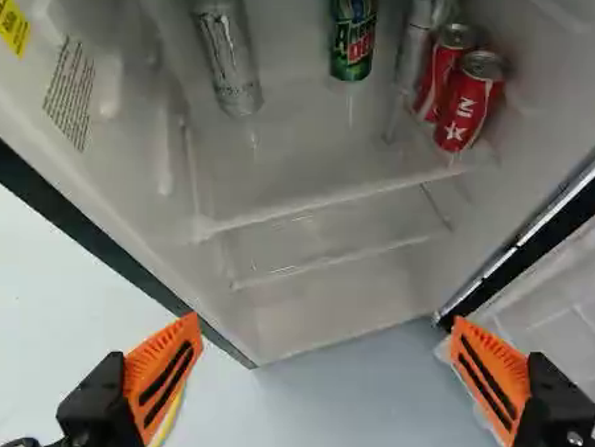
Pixel (581, 327) appears at a camera distance of 27cm.
Pixel (277, 159) appears at a camera distance of 63cm.
Pixel (239, 94) appears at a camera distance of 45cm.
Pixel (32, 196) appears at a camera distance of 18cm.
Pixel (533, 327) appears at a camera distance of 33cm.
